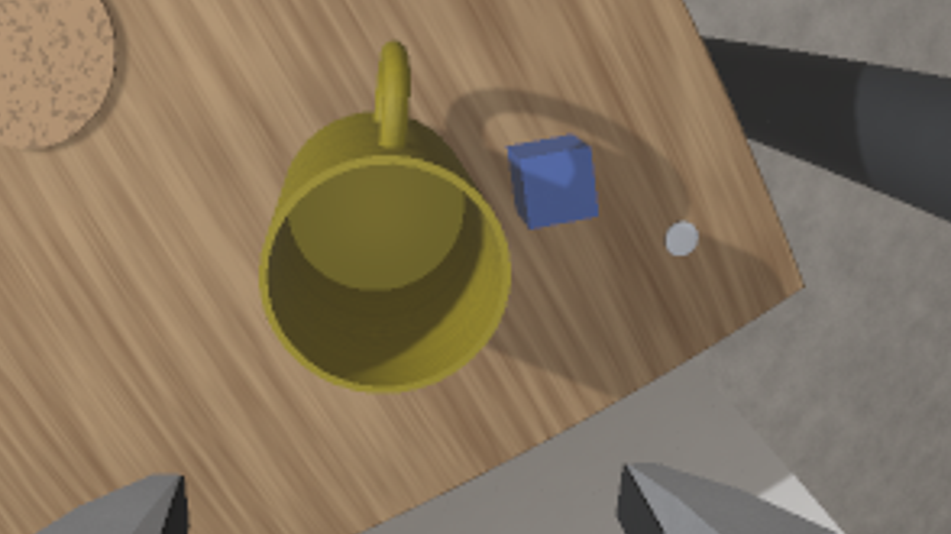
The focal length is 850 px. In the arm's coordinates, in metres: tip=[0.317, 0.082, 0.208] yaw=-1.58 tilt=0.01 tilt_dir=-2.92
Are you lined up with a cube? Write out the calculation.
Cube: pixel (554, 182)
Where the gripper would land: (371, 196)
Gap right in the image ≈ 0.081 m
Gap up in the image ≈ 0.013 m
Image right, in the arm's axes = (cos(yaw), sin(yaw)) = (cos(-1.58), sin(-1.58)) = (-0.009, -1.000)
Image up, in the arm's axes = (-sin(yaw), cos(yaw)) = (1.000, -0.009)
Move = gap right * image right + gap up * image up = 0.081 * (-0.009, -1.000) + 0.013 * (1.000, -0.009) = (0.012, -0.081) m
Target = tip + move = (0.317, 0.082) + (0.012, -0.081) = (0.329, 0.001) m
Distance to move = sqrt(0.012^2 + (-0.081)^2) = 0.082 m
Lined up (within 0.02 m)? 0.082 >= 0.02, so no
